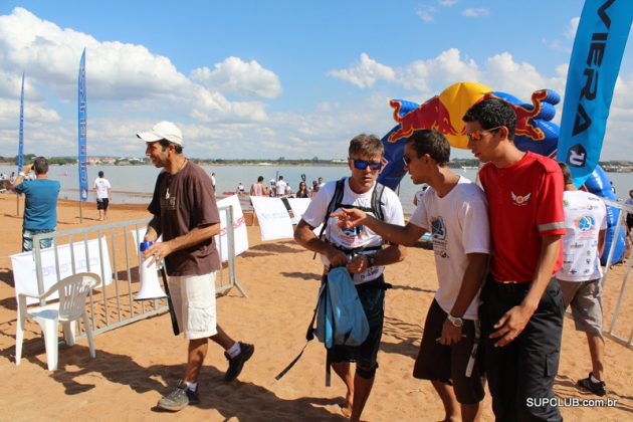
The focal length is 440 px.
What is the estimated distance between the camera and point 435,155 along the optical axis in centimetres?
240

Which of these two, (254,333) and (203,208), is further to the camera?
(254,333)

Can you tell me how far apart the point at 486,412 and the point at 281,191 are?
57.8 feet

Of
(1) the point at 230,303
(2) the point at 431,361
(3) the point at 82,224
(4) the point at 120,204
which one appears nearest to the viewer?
(2) the point at 431,361

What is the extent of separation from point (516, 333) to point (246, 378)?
280cm

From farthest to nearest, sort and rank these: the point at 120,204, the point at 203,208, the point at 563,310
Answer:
the point at 120,204 > the point at 203,208 > the point at 563,310

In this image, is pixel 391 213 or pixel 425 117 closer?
pixel 391 213

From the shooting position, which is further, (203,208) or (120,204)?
(120,204)

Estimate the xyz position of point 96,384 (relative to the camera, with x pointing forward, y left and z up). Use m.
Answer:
(3.86, 1.94, -1.53)

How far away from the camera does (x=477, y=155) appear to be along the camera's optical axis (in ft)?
7.13

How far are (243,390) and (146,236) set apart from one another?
5.20 ft

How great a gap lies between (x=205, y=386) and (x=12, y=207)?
926 inches

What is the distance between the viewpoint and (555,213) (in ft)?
6.45

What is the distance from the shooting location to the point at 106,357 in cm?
451

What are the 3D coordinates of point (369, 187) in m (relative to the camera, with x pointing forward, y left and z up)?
(2.99, -0.36, 0.16)

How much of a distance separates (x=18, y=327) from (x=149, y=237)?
187 cm

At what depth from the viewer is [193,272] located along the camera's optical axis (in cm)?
347

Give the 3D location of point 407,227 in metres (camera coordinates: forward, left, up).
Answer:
(2.71, -0.56, -0.10)

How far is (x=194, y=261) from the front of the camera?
137 inches

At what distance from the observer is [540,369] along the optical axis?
2.06 meters

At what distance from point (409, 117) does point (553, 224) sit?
8.92 meters

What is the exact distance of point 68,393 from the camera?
12.1ft

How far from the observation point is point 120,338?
5055mm
